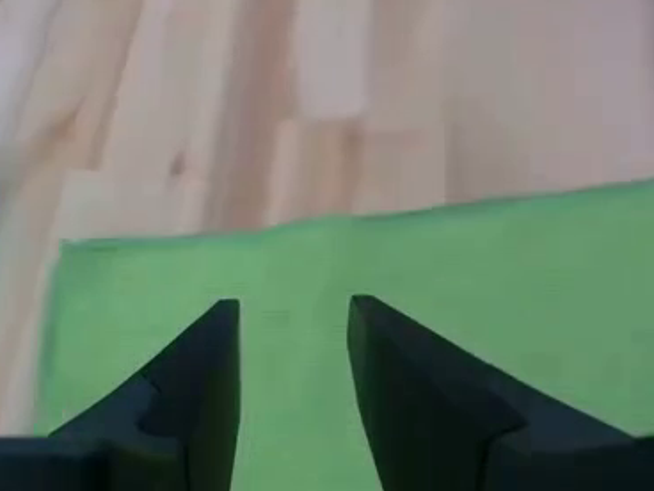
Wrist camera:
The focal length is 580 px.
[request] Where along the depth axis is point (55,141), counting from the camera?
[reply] 0.351 m
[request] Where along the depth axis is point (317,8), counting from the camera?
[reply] 0.355 m
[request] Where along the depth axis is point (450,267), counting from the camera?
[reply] 0.275 m
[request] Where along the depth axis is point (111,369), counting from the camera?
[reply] 0.280 m
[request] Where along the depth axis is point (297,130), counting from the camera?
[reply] 0.320 m
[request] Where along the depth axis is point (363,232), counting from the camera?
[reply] 0.289 m
